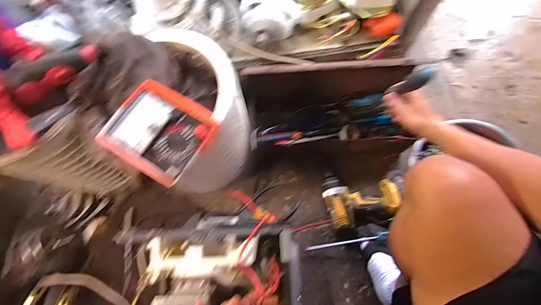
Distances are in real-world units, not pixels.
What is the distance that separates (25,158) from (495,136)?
43.59 inches

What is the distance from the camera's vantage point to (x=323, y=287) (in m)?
0.742

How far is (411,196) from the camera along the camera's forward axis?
0.426 m

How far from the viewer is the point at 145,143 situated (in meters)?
0.450

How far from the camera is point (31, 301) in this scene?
25.13 inches

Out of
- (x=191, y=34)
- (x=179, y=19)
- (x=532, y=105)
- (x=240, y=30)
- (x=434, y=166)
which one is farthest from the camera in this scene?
(x=532, y=105)

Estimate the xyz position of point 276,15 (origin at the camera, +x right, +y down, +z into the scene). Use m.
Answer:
(0.015, -0.340, 0.679)

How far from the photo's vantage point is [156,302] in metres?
0.374

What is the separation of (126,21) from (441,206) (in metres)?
0.770

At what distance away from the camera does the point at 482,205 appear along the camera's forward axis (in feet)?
1.196

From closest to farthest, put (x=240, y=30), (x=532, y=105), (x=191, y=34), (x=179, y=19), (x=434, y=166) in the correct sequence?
1. (x=434, y=166)
2. (x=191, y=34)
3. (x=179, y=19)
4. (x=240, y=30)
5. (x=532, y=105)

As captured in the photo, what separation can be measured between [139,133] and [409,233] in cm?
47.2

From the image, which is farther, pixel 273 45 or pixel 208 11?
pixel 273 45

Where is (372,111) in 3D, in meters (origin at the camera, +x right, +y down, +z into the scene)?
(0.287, -0.114, 0.764)

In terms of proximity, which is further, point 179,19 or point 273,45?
point 273,45

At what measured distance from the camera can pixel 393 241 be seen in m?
0.494

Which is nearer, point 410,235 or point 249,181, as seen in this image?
point 410,235

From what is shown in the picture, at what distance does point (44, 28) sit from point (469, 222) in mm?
984

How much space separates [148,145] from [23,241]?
1.616ft

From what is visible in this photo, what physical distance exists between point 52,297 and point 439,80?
4.173 ft

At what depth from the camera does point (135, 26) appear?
664 millimetres

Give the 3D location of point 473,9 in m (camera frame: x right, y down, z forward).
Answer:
(0.969, -0.680, 1.305)

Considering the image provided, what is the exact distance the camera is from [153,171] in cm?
43.3
